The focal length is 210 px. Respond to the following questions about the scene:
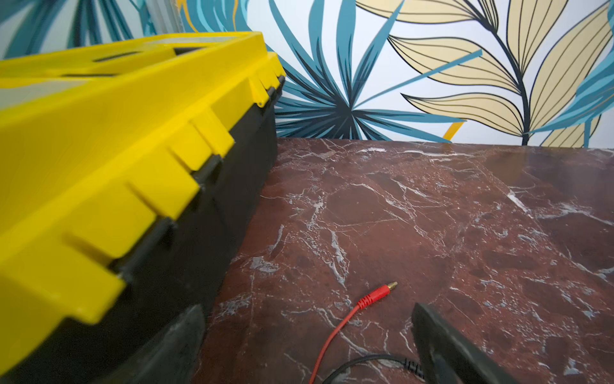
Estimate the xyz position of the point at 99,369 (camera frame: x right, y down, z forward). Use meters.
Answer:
(-0.083, 0.067, 0.086)

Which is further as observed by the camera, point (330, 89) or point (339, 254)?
point (330, 89)

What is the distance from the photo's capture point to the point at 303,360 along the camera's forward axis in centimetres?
16.9

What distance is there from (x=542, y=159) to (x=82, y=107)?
1.880 feet

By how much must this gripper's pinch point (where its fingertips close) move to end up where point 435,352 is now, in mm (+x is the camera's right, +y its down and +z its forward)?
(47, 5, -17)

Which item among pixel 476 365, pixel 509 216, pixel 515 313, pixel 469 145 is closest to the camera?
pixel 476 365

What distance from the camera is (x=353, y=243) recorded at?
251 millimetres

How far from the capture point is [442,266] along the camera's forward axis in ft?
0.745

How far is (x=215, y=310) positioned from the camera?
7.88 inches

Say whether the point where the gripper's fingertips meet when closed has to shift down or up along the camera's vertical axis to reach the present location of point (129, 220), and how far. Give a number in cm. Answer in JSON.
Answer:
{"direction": "up", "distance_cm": 3.9}

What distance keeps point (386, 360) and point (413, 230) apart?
141mm

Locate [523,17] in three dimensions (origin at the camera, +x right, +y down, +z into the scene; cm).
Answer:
(33.1, -24.8, 32.6)

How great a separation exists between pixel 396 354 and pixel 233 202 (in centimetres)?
19.0

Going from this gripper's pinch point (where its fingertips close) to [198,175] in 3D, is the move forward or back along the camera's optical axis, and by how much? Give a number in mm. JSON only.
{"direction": "forward", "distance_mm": 29}

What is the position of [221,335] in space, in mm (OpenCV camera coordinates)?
(-73, 115, 184)

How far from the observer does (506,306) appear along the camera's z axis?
19.6 cm

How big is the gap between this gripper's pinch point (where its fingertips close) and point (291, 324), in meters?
0.112

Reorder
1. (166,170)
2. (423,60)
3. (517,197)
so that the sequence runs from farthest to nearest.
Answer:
1. (423,60)
2. (517,197)
3. (166,170)

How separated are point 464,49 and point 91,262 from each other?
500 mm

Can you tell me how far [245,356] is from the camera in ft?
0.566

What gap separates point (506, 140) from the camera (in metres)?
0.431

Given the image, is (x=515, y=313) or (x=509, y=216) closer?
(x=515, y=313)

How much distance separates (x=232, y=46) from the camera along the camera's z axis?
0.658ft

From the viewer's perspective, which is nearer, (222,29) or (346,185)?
(346,185)

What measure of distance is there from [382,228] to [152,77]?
0.254m

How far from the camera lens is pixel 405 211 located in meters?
0.288

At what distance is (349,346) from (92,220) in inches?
7.28
